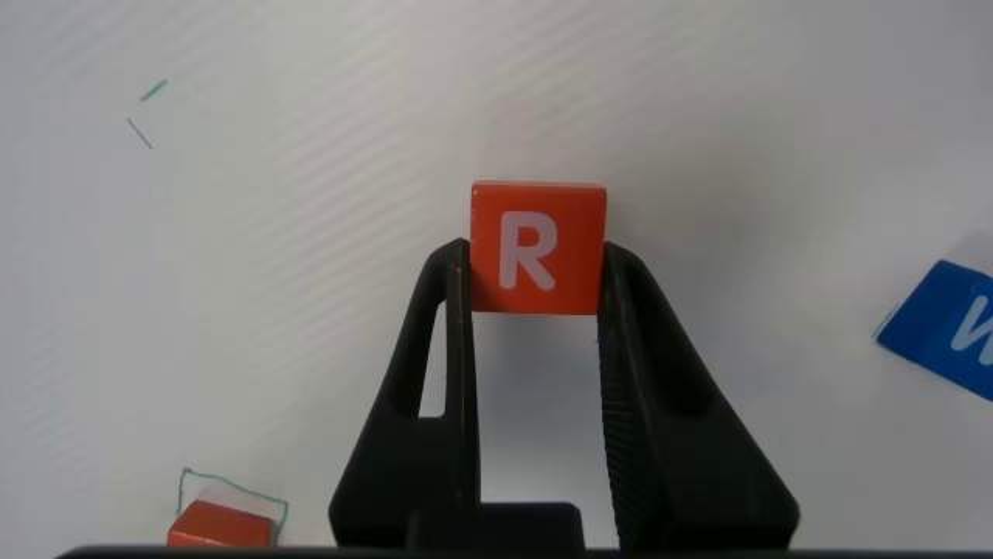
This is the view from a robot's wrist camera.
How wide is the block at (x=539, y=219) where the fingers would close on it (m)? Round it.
0.03 meters
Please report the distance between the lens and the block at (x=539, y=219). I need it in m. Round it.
0.11 meters
